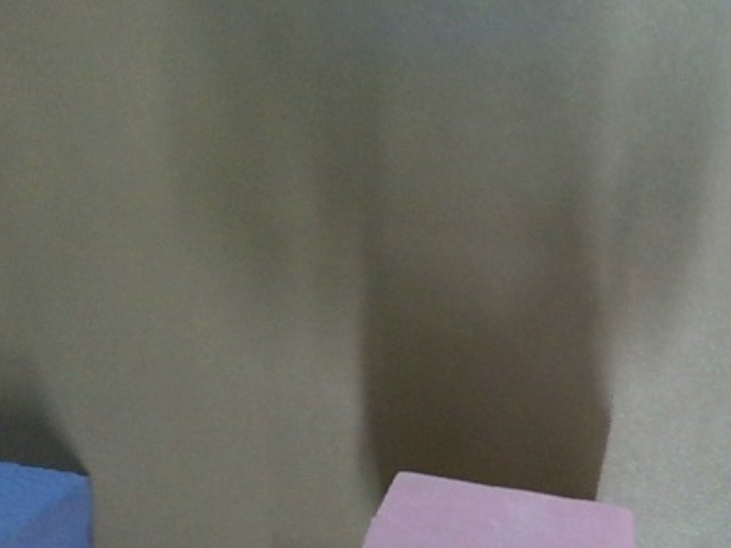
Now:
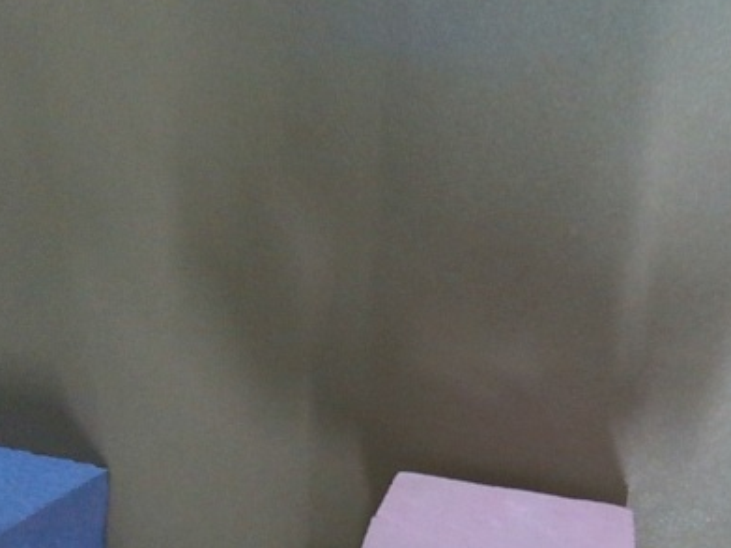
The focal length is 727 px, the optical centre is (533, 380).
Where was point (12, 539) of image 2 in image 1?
[8, 547]
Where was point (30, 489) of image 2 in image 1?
[21, 500]
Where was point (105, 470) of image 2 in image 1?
[88, 477]
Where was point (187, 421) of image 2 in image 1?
[157, 434]
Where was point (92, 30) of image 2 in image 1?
[44, 90]
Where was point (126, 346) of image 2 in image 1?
[97, 370]
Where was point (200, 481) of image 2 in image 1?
[173, 485]
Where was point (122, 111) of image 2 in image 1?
[77, 162]
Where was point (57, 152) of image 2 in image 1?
[20, 200]
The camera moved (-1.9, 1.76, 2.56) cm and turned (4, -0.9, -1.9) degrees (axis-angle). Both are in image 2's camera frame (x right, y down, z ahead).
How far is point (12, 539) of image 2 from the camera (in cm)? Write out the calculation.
In image 1: (8, 547)
Lens distortion: small
With the camera's turn undone = (8, 547) rotated by (-4, 0.9, 1.9) degrees = (10, 582)
Parallax in y = 582 - 539 = 43 px
Pixels from centre = 582 - 380 = 202 px
Depth = (focal length * move down - pixels from centre * move ahead) / parallax = (727 * 1.76 - 202 * 2.56) / 43 = (1279.52 - 517.12) / 43 = 762.4 / 43 = 17.7 cm
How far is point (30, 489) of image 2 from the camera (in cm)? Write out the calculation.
In image 1: (21, 500)
Lens distortion: small
With the camera's turn undone = (21, 500) rotated by (-4, 0.9, 1.9) degrees = (27, 534)
Parallax in y = 534 - 489 = 45 px
Pixels from centre = 534 - 380 = 154 px
Depth = (focal length * move down - pixels from centre * move ahead) / parallax = (727 * 1.76 - 154 * 2.56) / 45 = (1279.52 - 394.24) / 45 = 885.28 / 45 = 19.7 cm
